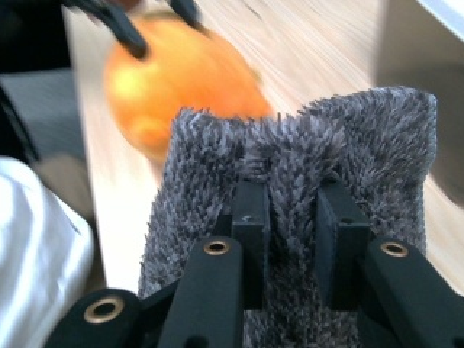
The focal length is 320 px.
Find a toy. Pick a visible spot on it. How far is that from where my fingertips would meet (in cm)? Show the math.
Where the fingertips would meet: at (280, 198), depth ≈ 11.2 cm
Toy: at (180, 71), depth ≈ 22.6 cm
Forward = object depth - fingertip depth = 22.6 - 11.2 = 11.4 cm
Right of the fingertips ≈ -6.2 cm
Down from the fingertips ≈ -8.3 cm
Straight-line distance = √(forward² + right² + down²) = √(11.4² + (-6.2)² + (-8.3)²) = 15.4 cm
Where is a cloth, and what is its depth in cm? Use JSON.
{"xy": [374, 131], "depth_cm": 9.9}
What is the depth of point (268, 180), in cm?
8.9
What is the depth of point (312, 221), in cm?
8.9
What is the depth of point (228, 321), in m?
0.050
